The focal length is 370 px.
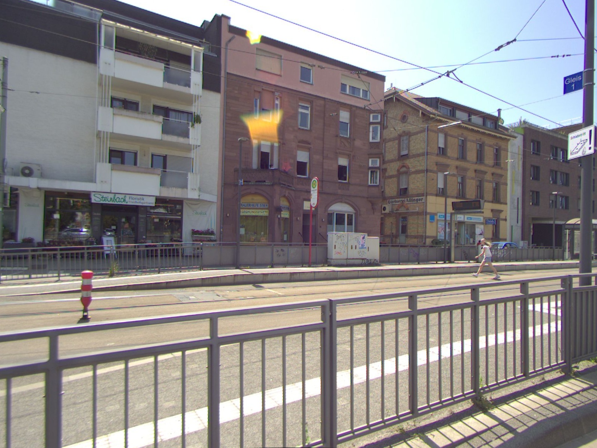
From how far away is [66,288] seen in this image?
8.76 metres

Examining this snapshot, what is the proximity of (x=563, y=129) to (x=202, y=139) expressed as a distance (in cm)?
2115

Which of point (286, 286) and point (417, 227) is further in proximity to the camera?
point (417, 227)

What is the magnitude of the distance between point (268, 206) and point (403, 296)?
15.6m

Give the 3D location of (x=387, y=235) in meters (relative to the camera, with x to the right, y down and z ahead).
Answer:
(9.12, 1.09, 37.91)

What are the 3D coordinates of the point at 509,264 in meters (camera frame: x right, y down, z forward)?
(11.27, 2.08, 19.68)

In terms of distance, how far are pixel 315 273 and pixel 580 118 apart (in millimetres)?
9552

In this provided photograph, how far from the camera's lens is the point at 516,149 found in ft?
140

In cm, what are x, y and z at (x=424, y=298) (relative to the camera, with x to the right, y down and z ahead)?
(308, 176, 898)

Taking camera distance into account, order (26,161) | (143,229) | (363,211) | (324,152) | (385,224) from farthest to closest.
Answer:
(385,224)
(363,211)
(324,152)
(143,229)
(26,161)

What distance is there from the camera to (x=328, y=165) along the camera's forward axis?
28.1m

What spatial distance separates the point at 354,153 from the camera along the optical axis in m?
29.4

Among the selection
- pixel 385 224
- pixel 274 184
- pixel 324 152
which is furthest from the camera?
pixel 385 224

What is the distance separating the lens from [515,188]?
140 feet

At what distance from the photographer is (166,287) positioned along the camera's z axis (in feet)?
32.0

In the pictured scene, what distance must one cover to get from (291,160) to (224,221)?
21.7 feet

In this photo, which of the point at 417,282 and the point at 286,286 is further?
the point at 417,282

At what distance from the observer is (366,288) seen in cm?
1041

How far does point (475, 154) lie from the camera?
127 feet

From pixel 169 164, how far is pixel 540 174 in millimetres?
43926

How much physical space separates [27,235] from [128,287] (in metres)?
12.5

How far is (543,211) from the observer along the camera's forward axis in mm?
45270

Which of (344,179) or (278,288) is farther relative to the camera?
(344,179)
